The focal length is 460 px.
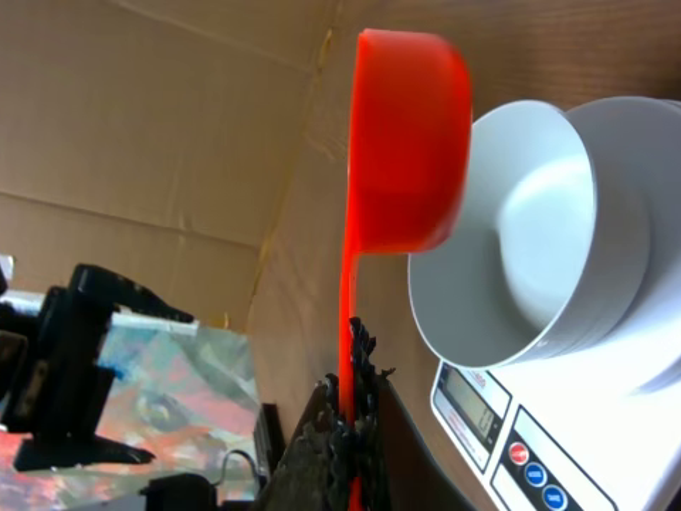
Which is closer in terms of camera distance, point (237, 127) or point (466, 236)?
point (466, 236)

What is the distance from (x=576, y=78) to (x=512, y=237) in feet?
0.394

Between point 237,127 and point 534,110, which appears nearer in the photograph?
point 534,110

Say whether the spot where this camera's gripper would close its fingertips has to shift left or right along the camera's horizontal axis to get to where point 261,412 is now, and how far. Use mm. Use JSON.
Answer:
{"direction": "left", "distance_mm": 123}

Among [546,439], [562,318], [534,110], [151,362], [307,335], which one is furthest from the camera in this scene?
[151,362]

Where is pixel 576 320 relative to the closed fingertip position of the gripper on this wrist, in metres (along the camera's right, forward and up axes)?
(0.083, 0.066, 0.012)

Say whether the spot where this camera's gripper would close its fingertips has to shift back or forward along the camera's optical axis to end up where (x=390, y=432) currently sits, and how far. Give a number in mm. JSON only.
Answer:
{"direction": "back", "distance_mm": 26}

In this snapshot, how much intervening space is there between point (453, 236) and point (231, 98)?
76.0 cm

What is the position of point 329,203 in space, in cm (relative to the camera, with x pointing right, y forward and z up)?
(-1.5, 67.9, 7.6)

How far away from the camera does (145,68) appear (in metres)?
0.845

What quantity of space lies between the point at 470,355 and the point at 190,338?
0.955 m

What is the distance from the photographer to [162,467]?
3.903ft

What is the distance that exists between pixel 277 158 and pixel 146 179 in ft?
0.865

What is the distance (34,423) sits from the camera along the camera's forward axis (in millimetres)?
305

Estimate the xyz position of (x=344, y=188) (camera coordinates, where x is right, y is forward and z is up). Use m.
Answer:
(0.005, 0.634, 0.093)

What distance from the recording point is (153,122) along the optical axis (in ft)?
2.887

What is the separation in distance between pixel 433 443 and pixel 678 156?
0.822 ft

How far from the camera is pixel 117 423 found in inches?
42.93

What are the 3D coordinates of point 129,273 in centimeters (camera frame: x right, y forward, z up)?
(-44.5, 97.0, -3.7)

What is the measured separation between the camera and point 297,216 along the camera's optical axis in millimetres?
838

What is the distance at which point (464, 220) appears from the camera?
0.849ft

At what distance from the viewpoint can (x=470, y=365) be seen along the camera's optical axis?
0.198 meters

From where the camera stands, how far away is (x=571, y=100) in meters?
0.284

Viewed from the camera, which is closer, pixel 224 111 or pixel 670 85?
pixel 670 85

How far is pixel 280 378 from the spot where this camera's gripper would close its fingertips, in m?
0.664

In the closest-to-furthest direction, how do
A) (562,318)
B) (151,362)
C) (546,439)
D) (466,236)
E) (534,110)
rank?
(562,318) → (534,110) → (546,439) → (466,236) → (151,362)

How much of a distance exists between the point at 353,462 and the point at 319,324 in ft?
1.810
